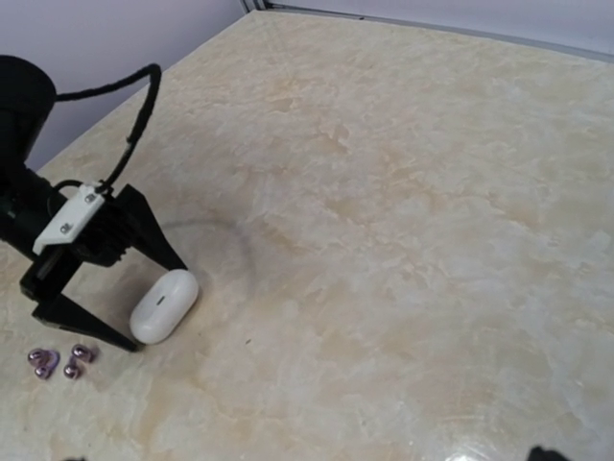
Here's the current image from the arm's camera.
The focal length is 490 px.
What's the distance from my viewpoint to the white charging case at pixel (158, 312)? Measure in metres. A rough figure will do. 0.37 metres
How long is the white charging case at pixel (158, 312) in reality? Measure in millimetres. 67 millimetres
